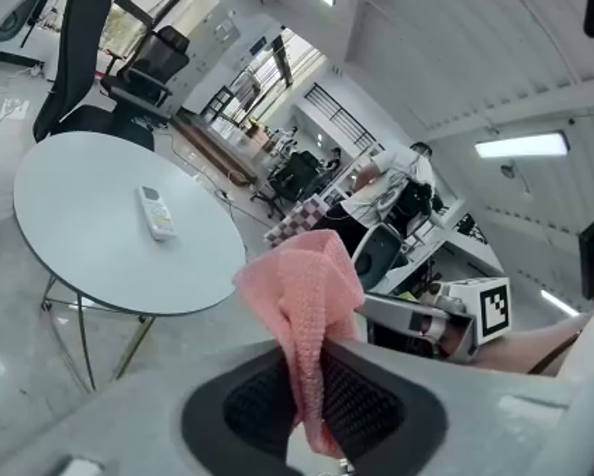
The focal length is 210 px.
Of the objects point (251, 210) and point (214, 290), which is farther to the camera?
point (251, 210)

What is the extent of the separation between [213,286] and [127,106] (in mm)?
662

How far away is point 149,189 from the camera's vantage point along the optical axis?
1.247 feet

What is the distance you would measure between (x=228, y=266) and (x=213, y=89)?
4.014 m

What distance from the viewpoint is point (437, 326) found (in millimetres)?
200

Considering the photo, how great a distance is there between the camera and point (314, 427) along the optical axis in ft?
0.289

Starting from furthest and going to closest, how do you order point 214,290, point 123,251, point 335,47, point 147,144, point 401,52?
point 335,47
point 401,52
point 147,144
point 214,290
point 123,251

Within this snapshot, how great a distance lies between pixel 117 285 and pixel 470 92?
2.891m

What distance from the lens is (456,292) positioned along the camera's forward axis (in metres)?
0.218

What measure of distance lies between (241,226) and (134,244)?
6.232 feet

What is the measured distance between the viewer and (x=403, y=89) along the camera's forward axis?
2435 millimetres

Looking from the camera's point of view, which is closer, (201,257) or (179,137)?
(201,257)

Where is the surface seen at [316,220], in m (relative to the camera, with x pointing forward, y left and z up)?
(1.778, -0.159, 0.149)

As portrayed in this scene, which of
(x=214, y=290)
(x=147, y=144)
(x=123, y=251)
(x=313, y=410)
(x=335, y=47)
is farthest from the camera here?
(x=335, y=47)

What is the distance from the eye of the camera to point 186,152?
2.404m

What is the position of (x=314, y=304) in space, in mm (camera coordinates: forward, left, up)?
(92, -8, -30)

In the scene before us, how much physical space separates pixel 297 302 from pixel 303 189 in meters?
3.184

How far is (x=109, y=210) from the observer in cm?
28.3

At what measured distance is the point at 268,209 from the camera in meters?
3.114

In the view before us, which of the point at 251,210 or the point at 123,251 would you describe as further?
the point at 251,210

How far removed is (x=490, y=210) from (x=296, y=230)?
337.5 cm

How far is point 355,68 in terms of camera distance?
9.010ft

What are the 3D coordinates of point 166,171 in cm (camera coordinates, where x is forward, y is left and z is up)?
(49.7, 34.0, 17.3)
